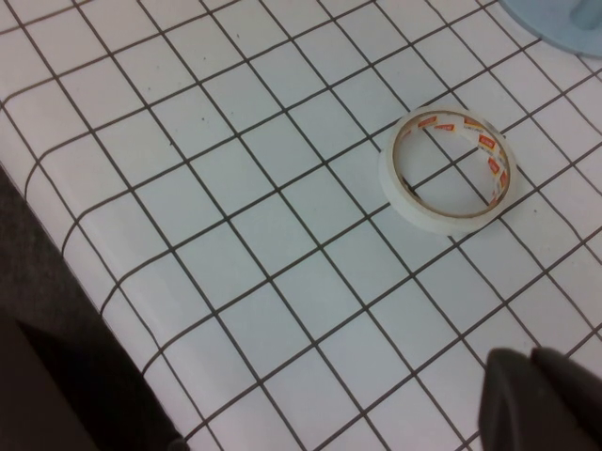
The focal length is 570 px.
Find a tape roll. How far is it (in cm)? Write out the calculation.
Location: (458, 121)
Endpoints: (398, 122), (494, 218)
Size in pixels = √((494 − 398)² + (218 − 122)²) = 136 px
Actual size ≈ 8.9 cm
Depth = focal length × actual size / size in pixels = 570 × 8.9 / 136 = 37.3 cm
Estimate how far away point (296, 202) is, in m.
0.369
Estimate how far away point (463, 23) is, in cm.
44.9
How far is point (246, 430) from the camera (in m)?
0.314
